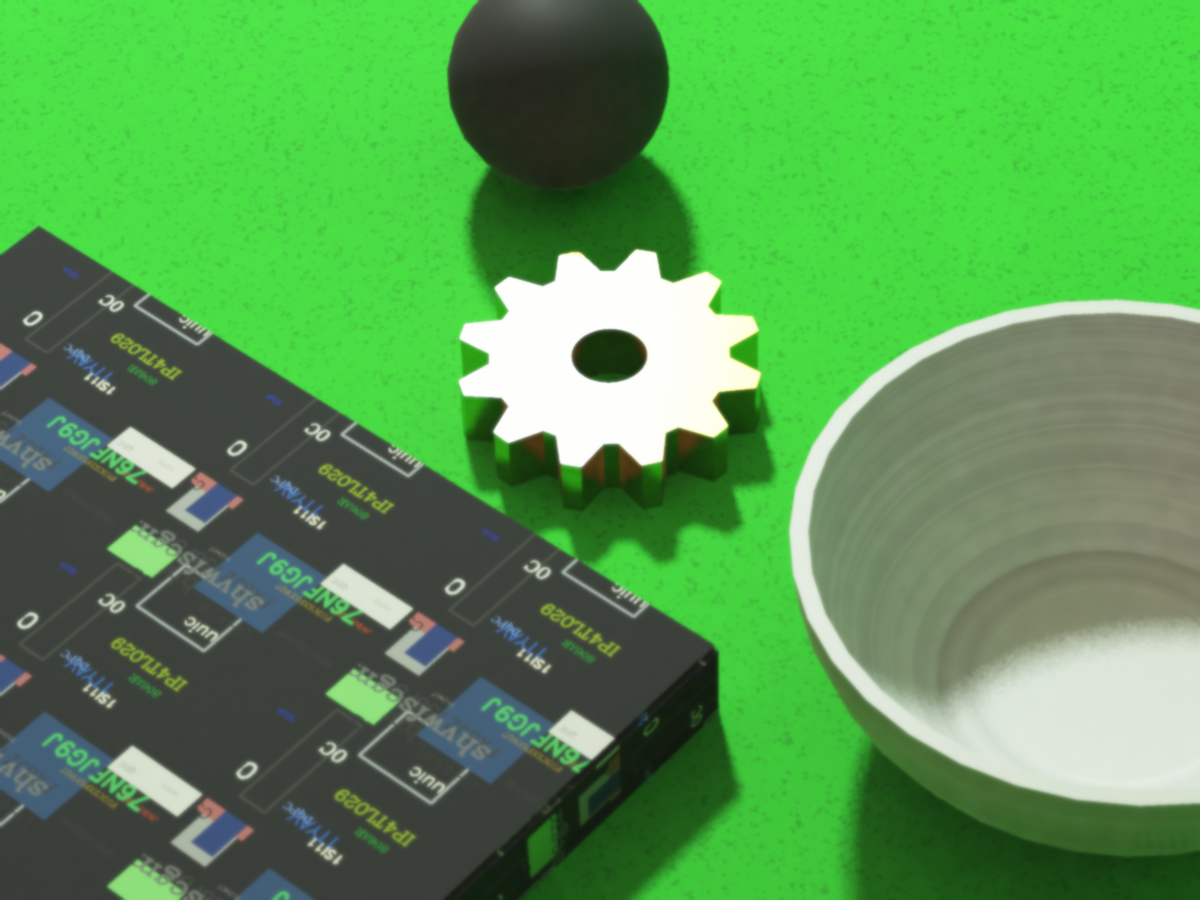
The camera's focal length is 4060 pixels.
Please estimate how far the gear at (616, 422) lies from the spot at (264, 752).
a: 0.02 metres b: 0.21 metres c: 0.10 metres d: 0.05 metres
c
What is the depth value of the spot at (237, 694)?
a: 0.42 metres b: 1.13 metres c: 1.85 metres d: 0.68 metres
d
I want to know how far the spot at (202, 141) is from the camera.
a: 0.80 metres b: 1.28 metres c: 0.50 metres d: 2.04 metres
a
Depth of the ball at (558, 87) from the viewer?
a: 0.76 metres b: 0.37 metres
a
Give me the range from the camera to the gear at (616, 422).
a: 0.73 metres b: 1.07 metres
a
